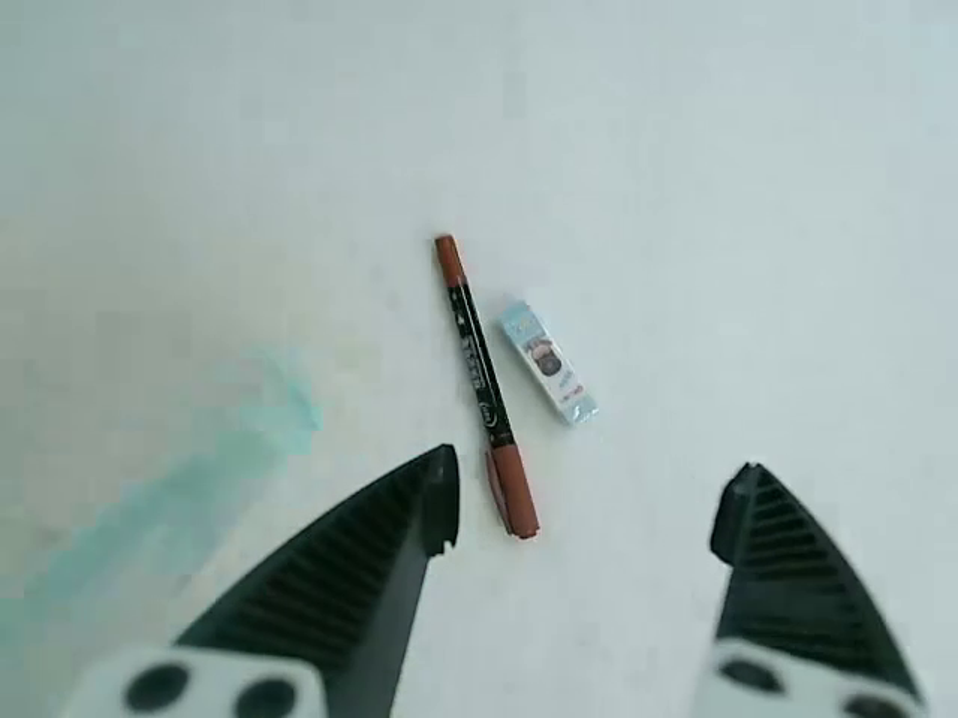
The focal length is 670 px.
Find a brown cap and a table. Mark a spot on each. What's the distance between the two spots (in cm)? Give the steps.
Brown cap: pixel (512, 488), depth ≈ 28.0 cm
Table: pixel (717, 148), depth ≈ 30.6 cm
Gap in the image plane ≈ 17.6 cm
Depth gap = 30.6 − 28.0 = 2.6 cm
Distance = √(gap in the image plane² + depth gap²) = √(17.6² + 2.6²) = 17.8 cm
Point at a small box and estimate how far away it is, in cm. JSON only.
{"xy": [548, 361], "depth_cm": 29.1}
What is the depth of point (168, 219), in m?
0.29
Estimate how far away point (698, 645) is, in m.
0.29
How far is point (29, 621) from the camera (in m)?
0.27
